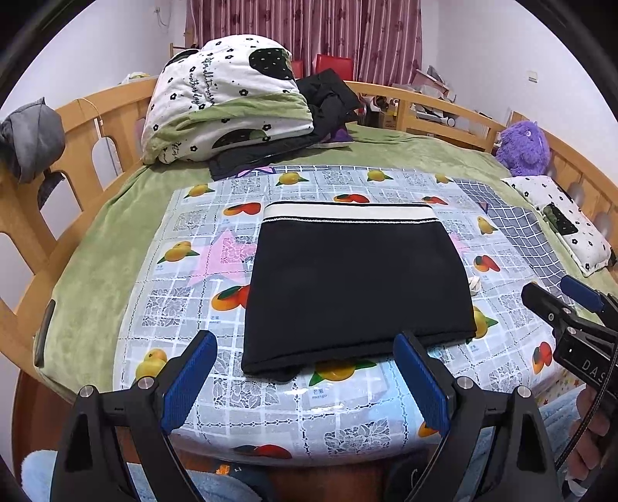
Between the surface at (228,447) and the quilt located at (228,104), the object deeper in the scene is the quilt located at (228,104).
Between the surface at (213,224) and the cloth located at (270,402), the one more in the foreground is the cloth located at (270,402).
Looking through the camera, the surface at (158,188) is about 602 mm away.
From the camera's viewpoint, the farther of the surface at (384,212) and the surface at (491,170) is the surface at (491,170).
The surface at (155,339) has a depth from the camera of 280 mm.
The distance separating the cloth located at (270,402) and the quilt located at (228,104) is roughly 742 mm.
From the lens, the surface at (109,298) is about 319 mm away.
